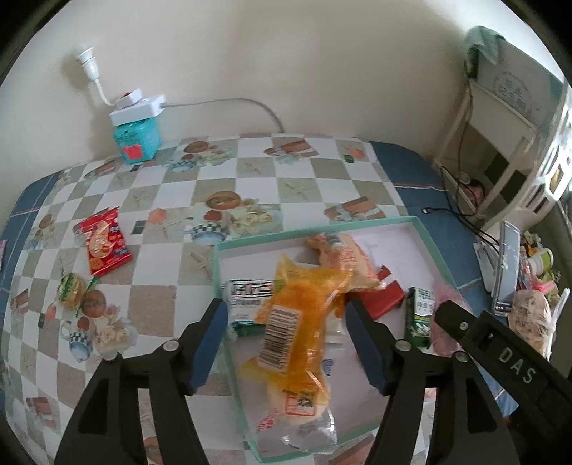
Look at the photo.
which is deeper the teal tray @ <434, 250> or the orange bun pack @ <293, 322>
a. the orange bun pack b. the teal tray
b.
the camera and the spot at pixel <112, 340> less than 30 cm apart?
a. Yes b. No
a.
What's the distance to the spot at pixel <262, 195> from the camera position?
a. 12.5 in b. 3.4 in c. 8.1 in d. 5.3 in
a.
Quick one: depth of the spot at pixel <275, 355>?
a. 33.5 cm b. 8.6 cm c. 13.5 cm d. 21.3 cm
c.
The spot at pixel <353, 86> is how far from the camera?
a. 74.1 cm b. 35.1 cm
b.
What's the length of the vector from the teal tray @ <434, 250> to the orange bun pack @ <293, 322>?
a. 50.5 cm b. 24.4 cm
b.
